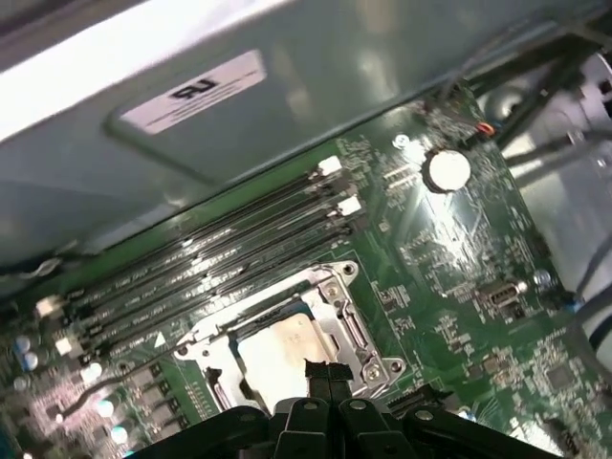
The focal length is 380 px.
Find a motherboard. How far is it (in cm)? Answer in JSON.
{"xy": [385, 253], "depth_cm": 19.4}
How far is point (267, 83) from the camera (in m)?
0.094
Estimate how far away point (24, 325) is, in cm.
19.3
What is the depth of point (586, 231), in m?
0.208
